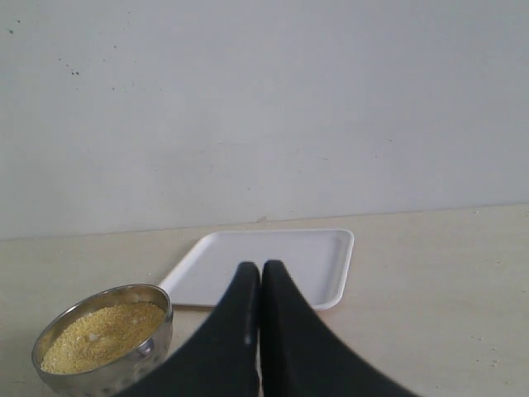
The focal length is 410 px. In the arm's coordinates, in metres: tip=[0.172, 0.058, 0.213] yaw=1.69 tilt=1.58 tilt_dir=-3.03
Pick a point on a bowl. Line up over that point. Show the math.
Bowl: pixel (116, 375)
Spot straight below the gripper: below the picture
Error right in the picture ≈ -0.174 m
Error up in the picture ≈ 0.192 m
Picture right, in the arm's axes = (cos(yaw), sin(yaw)) = (cos(1.69), sin(1.69)) = (-0.119, 0.993)
Picture up, in the arm's axes = (-sin(yaw), cos(yaw)) = (-0.993, -0.119)
Move = error right · picture right + error up · picture up = -0.174 · (-0.119, 0.993) + 0.192 · (-0.993, -0.119) = (-0.170, -0.196) m
New position = tip + move = (0.172, 0.058) + (-0.170, -0.196) = (0.002, -0.138) m
Distance to move = √((-0.170)² + (-0.196)²) = 0.259 m
Already lined up (within 0.02 m)? 0.259 ≥ 0.02, so no
